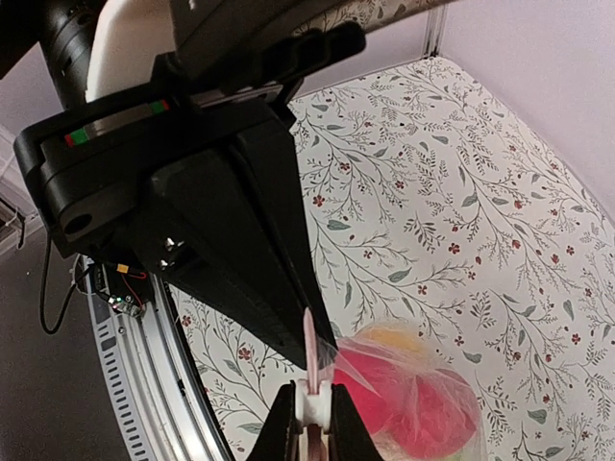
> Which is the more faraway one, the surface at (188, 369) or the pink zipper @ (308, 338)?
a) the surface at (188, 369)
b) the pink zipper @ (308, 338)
a
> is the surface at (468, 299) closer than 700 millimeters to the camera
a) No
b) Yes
b
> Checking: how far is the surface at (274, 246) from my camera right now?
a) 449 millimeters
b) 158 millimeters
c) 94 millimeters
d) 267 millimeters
c
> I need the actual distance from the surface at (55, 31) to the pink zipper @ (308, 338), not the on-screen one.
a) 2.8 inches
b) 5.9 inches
b
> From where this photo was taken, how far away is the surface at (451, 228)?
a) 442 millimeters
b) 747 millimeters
a
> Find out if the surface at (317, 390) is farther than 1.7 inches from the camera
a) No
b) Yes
b
